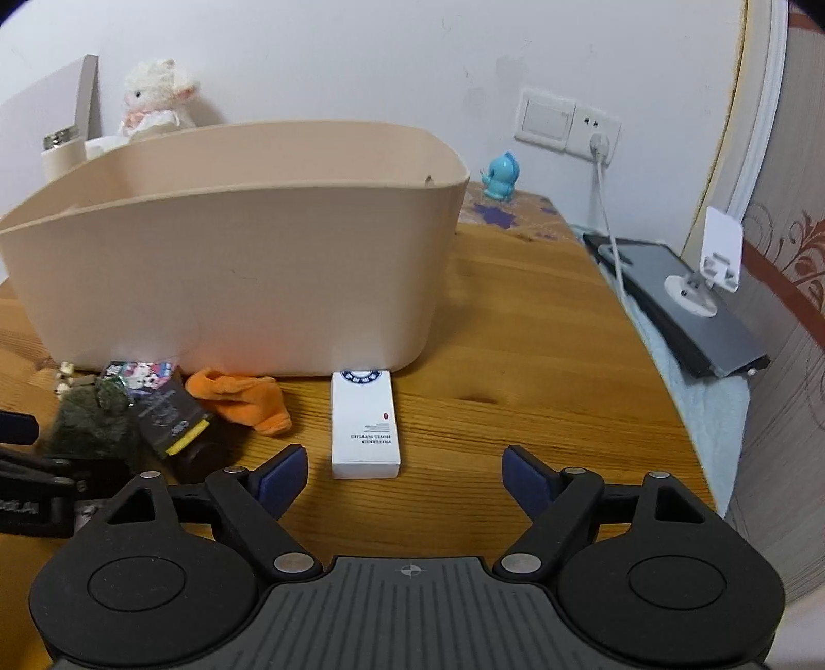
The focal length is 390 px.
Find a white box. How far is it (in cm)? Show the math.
Position in the image: (365, 433)
Edges: (332, 424), (395, 423)
Size in the image = sqrt((395 - 332)^2 + (424 - 423)^2) = 63 px
Actual size: about 3.1 cm
Distance from the camera = focal length * actual size / size in the image = 390 * 3.1 / 63 = 19.2 cm
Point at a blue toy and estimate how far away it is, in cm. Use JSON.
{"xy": [502, 175], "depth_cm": 48.8}
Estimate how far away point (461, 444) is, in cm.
20.0
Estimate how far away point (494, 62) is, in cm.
43.6
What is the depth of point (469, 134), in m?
0.522
